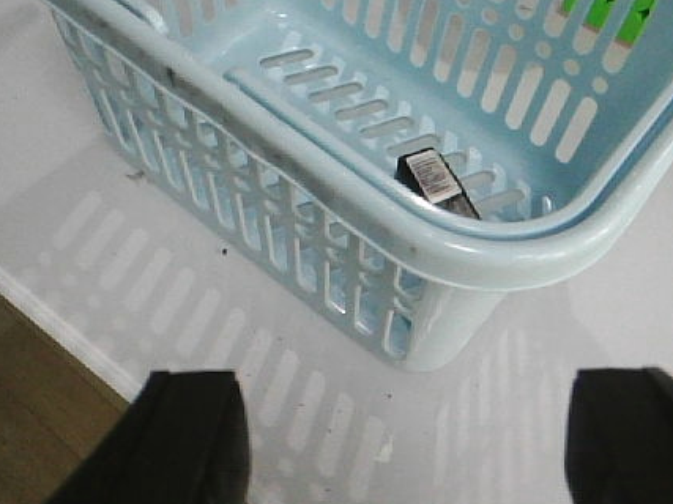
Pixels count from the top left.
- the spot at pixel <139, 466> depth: 9.4 cm.
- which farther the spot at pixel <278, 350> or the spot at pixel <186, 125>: The spot at pixel <278, 350>.
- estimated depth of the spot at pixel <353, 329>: 40.9 cm.
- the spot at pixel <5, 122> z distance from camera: 48.8 cm.
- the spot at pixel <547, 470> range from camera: 40.0 cm.
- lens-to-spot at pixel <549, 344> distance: 43.6 cm.
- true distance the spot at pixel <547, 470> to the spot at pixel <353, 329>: 12.3 cm.
